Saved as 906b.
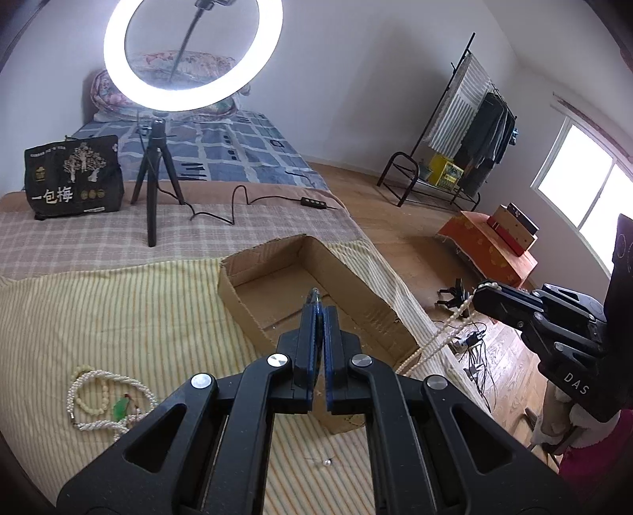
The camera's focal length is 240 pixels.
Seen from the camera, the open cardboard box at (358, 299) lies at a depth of 37 cm.
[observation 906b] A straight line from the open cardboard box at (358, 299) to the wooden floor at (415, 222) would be 156 cm long.
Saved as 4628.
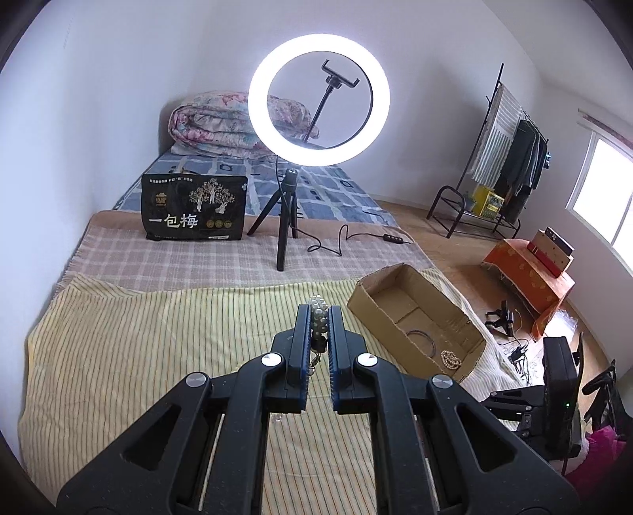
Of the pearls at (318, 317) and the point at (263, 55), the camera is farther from the point at (263, 55).
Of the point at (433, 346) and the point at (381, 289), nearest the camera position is the point at (433, 346).
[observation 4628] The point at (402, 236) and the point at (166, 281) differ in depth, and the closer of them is the point at (166, 281).
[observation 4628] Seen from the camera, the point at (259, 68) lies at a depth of 30 cm.
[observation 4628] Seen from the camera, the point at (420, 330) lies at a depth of 44 cm.
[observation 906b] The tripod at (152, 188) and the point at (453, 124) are 212 cm apart.
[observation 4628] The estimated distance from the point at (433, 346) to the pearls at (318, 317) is 40 cm.
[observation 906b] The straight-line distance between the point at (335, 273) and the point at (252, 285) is 13 cm.
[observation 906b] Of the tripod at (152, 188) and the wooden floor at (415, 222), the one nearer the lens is the tripod.
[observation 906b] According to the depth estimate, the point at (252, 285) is 35 cm from the camera.
